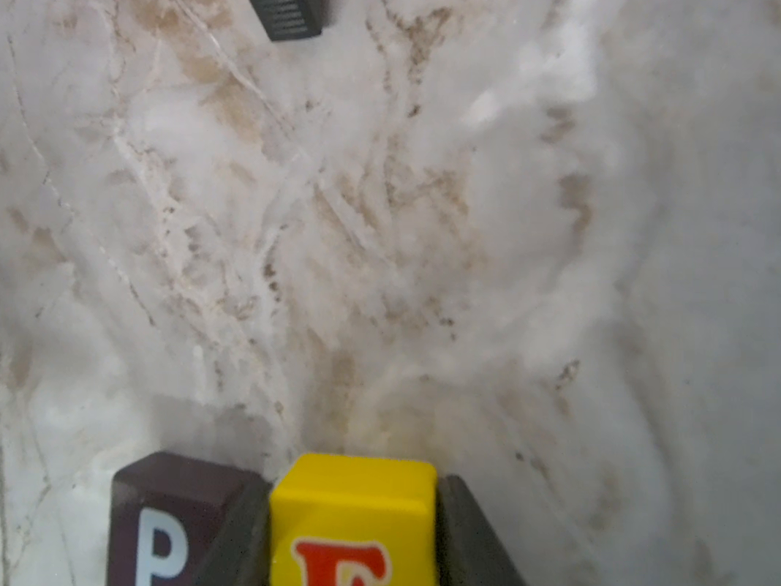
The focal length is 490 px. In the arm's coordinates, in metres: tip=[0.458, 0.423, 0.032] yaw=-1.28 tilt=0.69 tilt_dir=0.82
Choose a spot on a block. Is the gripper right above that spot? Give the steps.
Block: at (349, 509)
Spot straight below the gripper: (360, 506)
Gap right in the picture ≈ 0.005 m (measured in the arm's xy plane; from this camera angle, the point appears left of the landing spot)
Gap up in the picture ≈ 0.007 m
Picture right, in the arm's axes = (cos(yaw), sin(yaw)) = (cos(-1.28), sin(-1.28)) = (0.287, -0.958)
Picture up, in the arm's axes = (-sin(yaw), cos(yaw)) = (0.958, 0.287)
Move = gap right * picture right + gap up * picture up = 0.005 * (0.287, -0.958) + 0.007 * (0.958, 0.287) = (0.008, -0.003) m
Target = tip + move = (0.458, 0.423) + (0.008, -0.003) = (0.466, 0.420) m
Distance to move = sqrt(0.008^2 + (-0.003)^2) = 0.009 m
Lined up (within 0.02 m)? 0.009 < 0.02, so yes
